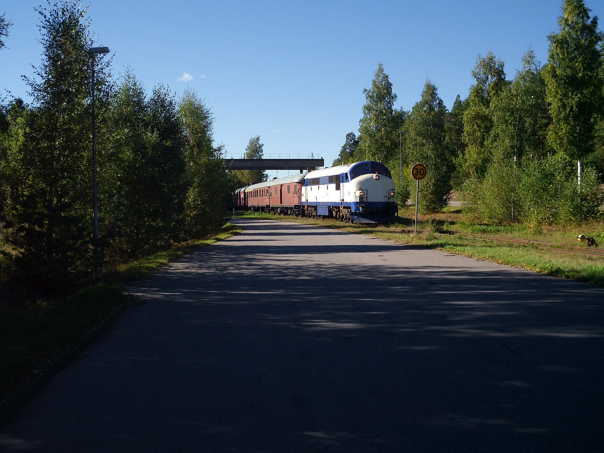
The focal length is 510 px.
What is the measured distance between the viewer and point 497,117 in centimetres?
4200

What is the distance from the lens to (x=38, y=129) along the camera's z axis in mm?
13059

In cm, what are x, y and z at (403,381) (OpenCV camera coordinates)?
(101, 154, 509)

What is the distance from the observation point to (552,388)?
4.81 metres

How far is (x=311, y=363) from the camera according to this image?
575cm

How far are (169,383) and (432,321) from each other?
4.07m

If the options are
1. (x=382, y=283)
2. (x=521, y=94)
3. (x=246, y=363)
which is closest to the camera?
(x=246, y=363)

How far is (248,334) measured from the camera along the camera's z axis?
7138mm

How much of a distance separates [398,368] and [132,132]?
67.3ft

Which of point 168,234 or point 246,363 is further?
point 168,234

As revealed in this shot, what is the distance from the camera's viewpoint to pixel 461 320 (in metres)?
7.67

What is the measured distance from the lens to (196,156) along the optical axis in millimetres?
34279

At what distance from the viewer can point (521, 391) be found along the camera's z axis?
15.6ft

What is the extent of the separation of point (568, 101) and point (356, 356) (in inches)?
1282

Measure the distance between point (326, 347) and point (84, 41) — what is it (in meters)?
12.5

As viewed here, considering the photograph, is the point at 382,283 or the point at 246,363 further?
the point at 382,283

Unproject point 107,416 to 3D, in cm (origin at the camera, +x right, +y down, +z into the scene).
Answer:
(-169, 165, 442)

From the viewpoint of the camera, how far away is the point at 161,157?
23.9 meters

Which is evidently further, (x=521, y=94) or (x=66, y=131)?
(x=521, y=94)

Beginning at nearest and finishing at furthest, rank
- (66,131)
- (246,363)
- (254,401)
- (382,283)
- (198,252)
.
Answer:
(254,401), (246,363), (382,283), (66,131), (198,252)

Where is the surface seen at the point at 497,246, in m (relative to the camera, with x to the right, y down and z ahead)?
(7.02, 0.71, 18.34)

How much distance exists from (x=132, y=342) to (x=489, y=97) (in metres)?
48.2

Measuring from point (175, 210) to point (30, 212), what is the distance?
13.0 meters
